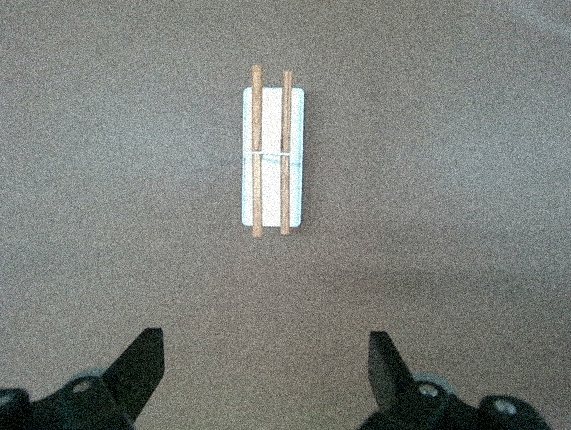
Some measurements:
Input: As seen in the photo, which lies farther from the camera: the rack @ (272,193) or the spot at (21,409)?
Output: The rack @ (272,193).
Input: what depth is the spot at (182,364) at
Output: Approx. 66.3 centimetres.
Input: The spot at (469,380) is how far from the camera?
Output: Approx. 64.5 centimetres.
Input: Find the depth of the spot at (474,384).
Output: Approx. 64.6 centimetres.
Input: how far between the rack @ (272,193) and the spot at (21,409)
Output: Approx. 52.8 centimetres.
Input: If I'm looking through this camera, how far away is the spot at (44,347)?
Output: Approx. 66.8 centimetres.
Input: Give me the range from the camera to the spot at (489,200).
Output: Approx. 61.7 centimetres.
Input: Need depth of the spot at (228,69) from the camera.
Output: Approx. 61.3 centimetres.
